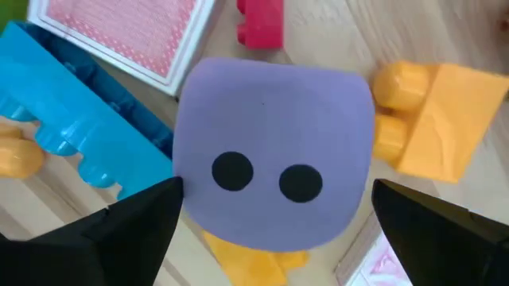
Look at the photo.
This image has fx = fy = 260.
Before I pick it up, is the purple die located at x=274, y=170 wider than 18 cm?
No
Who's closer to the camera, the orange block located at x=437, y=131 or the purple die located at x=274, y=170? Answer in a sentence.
In the comparison between the orange block located at x=437, y=131 and the purple die located at x=274, y=170, the closer to the camera is the purple die.
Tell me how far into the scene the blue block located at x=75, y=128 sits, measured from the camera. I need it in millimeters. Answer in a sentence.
From the viewpoint of this photo, the blue block located at x=75, y=128 is 153 mm away.
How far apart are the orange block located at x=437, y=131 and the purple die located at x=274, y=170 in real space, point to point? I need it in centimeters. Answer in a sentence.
Between the orange block located at x=437, y=131 and the purple die located at x=274, y=170, the distance is 10.1 cm.
